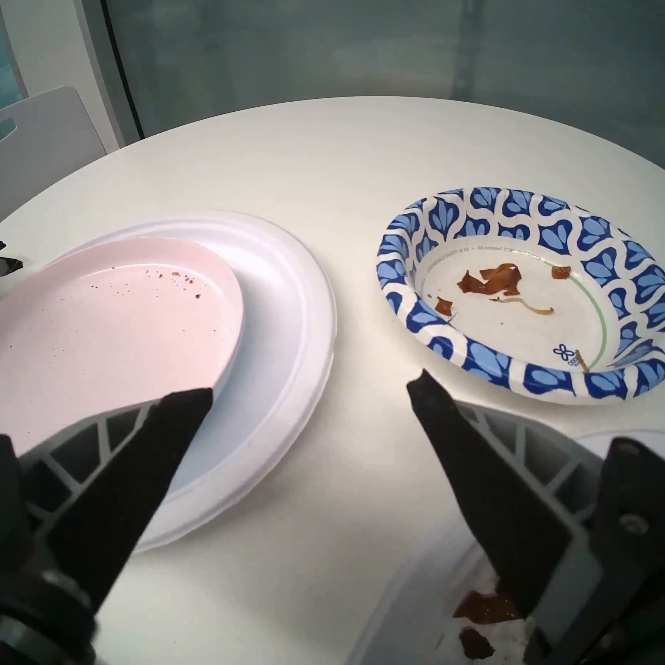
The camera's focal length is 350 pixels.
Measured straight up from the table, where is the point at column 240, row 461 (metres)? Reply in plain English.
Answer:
It's 0.019 m up.
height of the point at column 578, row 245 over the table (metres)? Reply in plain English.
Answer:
Its height is 0.024 m.
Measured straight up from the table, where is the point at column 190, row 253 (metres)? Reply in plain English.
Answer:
Its height is 0.019 m.
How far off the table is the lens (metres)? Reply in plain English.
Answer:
It's 0.170 m up.
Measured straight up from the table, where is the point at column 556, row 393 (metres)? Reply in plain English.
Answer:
It's 0.043 m up.
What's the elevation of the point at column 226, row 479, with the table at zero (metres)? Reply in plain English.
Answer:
Its height is 0.020 m.
